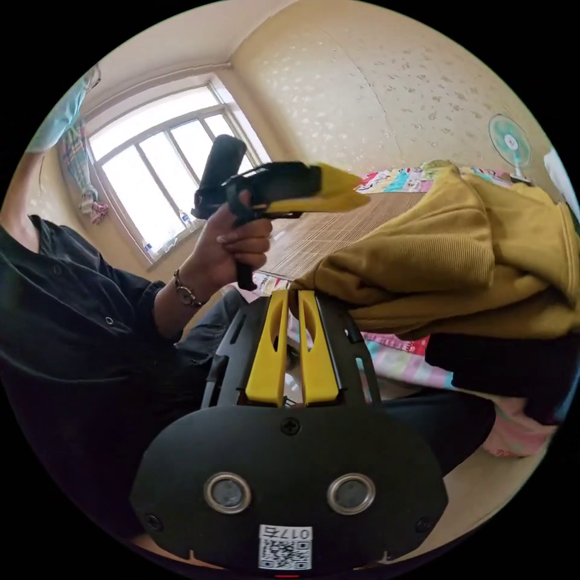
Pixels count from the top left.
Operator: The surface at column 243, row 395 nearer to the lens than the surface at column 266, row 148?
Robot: yes
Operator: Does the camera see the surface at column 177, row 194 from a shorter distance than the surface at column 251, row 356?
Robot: no
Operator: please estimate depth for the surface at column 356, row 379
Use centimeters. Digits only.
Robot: 6.3
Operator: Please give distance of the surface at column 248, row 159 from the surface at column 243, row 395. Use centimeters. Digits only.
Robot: 263.9
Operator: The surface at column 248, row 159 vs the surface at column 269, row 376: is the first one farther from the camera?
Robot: yes
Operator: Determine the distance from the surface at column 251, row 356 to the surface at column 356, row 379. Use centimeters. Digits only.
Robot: 4.7
